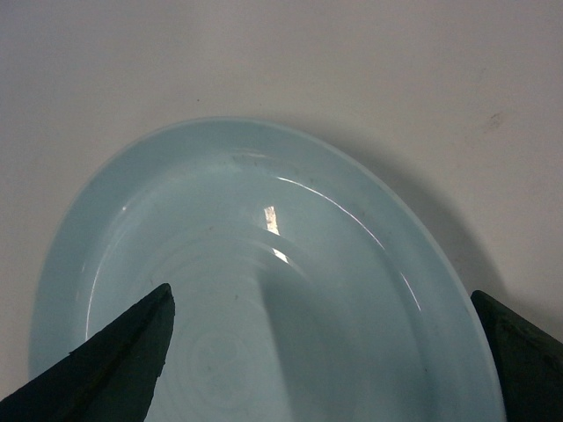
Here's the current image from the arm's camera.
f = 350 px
Operator: Give the depth of the tray seen at [265, 291] relative to the camera.
Options: 5.0 inches | 0.7 inches | 1.3 inches | 2.5 inches
Robot: 5.0 inches
Operator: Give the depth of the spot at [106, 353] relative to the camera.
Options: 2.8 inches | 4.1 inches
Robot: 2.8 inches
Operator: Give the depth of the spot at [102, 146] relative to the camera.
Options: 6.6 inches | 9.8 inches
Robot: 6.6 inches
Operator: Give the depth of the spot at [80, 358] relative to the camera.
Options: 5.0 inches | 2.7 inches | 1.5 inches | 0.8 inches
Robot: 2.7 inches
Operator: Give the depth of the spot at [546, 319] relative to the camera.
Options: 17.6 inches | 3.8 inches | 37.7 inches | 8.2 inches
Robot: 3.8 inches
